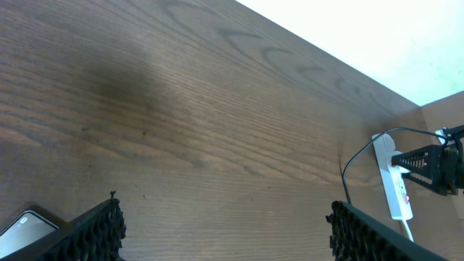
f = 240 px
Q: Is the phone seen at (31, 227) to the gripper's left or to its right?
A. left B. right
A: A
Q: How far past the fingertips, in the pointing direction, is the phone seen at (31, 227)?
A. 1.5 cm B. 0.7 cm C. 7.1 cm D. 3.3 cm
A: C
